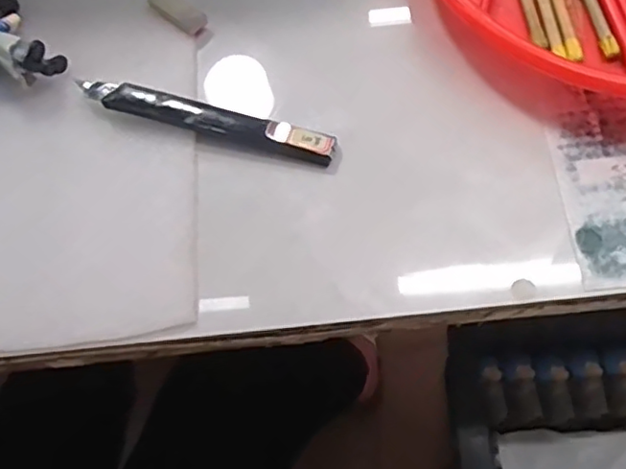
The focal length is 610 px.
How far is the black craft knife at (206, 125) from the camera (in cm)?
31.8
